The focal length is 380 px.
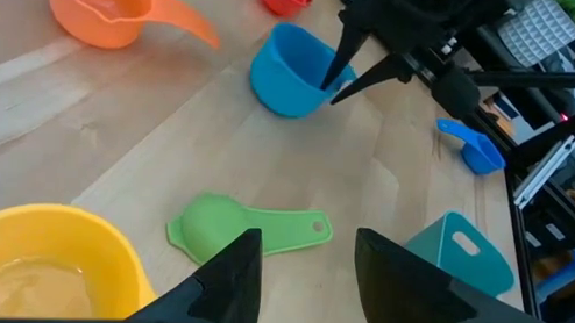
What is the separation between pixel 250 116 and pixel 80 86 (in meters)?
0.15

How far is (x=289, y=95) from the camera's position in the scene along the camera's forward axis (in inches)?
14.27

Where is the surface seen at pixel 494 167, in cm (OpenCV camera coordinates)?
(32.6, 1.1, 60.5)

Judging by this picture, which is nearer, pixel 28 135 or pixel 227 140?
pixel 28 135

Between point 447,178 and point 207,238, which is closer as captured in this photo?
point 207,238

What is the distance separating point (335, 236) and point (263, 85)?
0.16 meters

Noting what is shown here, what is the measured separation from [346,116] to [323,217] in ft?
0.57

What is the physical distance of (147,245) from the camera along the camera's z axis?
237mm

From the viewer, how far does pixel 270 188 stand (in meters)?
0.34

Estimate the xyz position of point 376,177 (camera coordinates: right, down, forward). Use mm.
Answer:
(102, 19, 439)

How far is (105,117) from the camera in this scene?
27.1cm

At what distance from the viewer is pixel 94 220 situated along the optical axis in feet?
0.57

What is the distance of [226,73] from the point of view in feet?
1.26

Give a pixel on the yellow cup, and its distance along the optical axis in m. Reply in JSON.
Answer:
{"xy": [19, 267], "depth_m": 0.177}

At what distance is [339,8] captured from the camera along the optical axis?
63.7 centimetres

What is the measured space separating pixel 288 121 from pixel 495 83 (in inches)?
17.48

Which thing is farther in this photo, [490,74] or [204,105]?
[490,74]

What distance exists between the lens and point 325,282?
31.8cm
